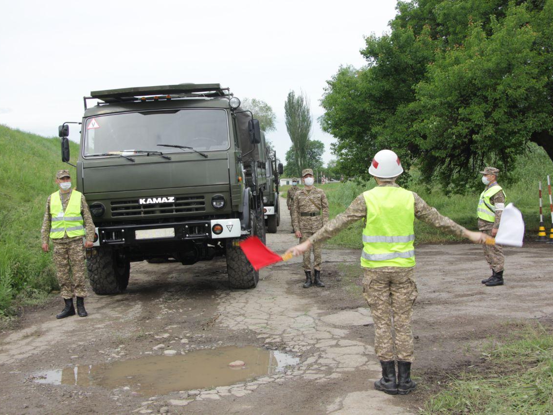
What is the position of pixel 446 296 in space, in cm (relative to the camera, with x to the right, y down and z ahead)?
(226, 117, 735)

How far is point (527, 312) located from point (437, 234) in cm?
948

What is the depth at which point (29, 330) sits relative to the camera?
6437 millimetres

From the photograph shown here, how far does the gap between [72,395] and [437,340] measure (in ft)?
10.8

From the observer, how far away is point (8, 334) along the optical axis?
6.28 meters

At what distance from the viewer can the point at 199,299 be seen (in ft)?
25.6

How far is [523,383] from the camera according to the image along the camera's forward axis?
154 inches

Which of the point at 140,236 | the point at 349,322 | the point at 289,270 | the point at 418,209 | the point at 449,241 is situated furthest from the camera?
the point at 449,241

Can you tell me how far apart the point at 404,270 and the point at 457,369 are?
101 cm

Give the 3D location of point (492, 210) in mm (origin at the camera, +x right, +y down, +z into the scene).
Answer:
(3145, 42, 8065)

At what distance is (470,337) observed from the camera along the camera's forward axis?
5.29 m

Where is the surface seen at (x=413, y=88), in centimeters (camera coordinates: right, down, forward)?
(356, -308, 1438)

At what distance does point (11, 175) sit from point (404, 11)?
13352 mm

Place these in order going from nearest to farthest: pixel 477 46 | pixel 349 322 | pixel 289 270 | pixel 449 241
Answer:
1. pixel 349 322
2. pixel 289 270
3. pixel 477 46
4. pixel 449 241

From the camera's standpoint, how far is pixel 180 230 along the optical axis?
7379 millimetres

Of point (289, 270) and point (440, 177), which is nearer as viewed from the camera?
point (289, 270)

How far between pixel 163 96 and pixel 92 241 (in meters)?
2.34

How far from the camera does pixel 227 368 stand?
483cm

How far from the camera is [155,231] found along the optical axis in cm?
736

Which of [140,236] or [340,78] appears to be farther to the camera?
[340,78]

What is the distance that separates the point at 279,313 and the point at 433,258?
5.68m

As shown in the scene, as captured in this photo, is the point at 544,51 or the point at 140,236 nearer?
the point at 140,236

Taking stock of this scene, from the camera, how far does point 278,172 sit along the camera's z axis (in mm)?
20391
